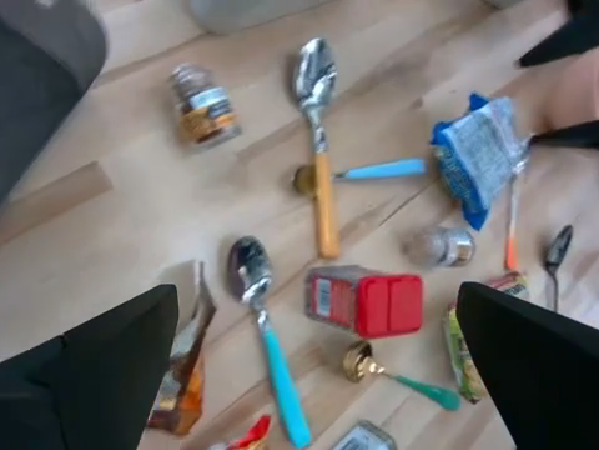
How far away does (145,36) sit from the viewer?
0.976 feet

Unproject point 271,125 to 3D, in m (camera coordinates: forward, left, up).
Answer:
(0.350, 0.025, 0.086)

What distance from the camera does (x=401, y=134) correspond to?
1.392 ft

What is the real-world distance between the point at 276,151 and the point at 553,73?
443 millimetres

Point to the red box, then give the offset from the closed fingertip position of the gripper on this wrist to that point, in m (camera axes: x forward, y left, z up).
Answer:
[366,301], offset (0.190, -0.043, -0.036)

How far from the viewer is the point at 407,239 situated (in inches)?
16.89

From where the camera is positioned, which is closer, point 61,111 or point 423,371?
point 61,111

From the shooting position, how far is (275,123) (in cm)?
35.2

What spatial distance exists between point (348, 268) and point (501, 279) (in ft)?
0.76

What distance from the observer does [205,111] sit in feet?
0.92

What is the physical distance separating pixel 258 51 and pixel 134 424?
0.32 meters

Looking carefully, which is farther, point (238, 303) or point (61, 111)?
point (238, 303)

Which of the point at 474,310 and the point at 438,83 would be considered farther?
the point at 438,83

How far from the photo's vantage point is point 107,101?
28.5cm

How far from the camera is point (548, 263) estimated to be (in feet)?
1.80

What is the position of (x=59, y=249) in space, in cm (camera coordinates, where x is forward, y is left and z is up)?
(27.0, 16.5, -1.7)

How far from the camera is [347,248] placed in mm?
391

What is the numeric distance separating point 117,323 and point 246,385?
0.28 m
